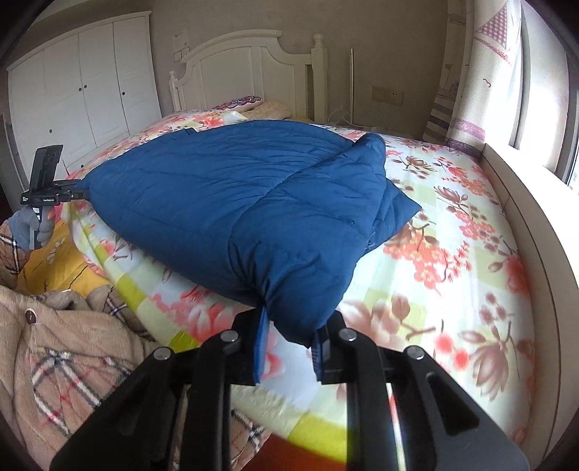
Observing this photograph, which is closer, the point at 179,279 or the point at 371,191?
the point at 371,191

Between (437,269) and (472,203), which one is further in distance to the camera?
(472,203)

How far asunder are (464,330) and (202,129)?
76.1cm

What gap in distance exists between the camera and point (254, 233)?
118mm

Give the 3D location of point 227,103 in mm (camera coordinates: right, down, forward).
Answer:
(-372, -801, 1117)

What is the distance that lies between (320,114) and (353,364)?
1321mm

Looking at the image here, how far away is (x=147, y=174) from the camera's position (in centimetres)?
20.4

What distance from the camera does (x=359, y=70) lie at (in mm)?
888

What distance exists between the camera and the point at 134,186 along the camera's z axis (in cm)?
19.0

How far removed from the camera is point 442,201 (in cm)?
26.6

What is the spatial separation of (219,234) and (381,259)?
0.154 meters

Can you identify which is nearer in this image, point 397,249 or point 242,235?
point 242,235

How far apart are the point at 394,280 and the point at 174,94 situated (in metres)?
2.248

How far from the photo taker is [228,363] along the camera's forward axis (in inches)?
2.58

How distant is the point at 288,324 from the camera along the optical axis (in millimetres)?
94

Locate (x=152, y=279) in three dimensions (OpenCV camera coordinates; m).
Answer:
(-0.141, 0.042, 0.197)

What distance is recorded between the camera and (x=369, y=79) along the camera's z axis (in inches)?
35.33
